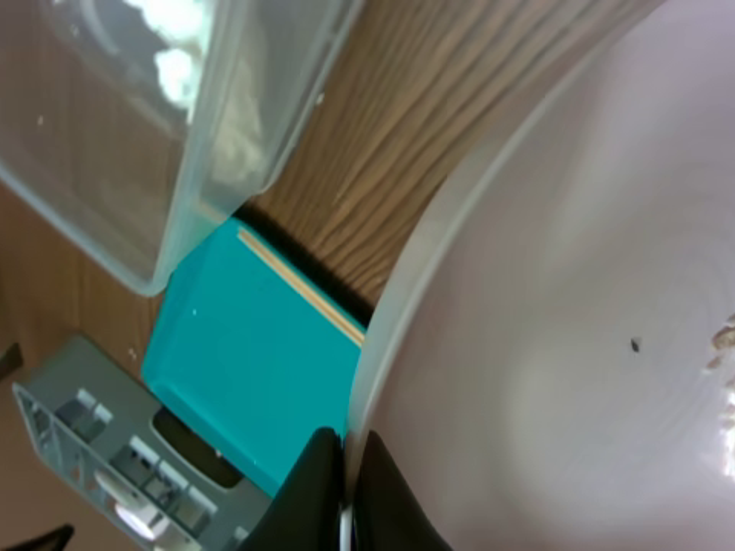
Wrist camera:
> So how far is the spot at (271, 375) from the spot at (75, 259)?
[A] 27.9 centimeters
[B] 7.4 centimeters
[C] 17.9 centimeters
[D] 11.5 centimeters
A
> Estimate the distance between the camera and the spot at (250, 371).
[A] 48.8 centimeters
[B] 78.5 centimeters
A
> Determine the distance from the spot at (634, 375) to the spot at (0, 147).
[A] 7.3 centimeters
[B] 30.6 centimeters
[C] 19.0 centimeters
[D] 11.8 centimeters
B
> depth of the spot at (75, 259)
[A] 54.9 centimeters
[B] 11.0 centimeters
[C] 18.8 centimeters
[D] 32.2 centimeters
A
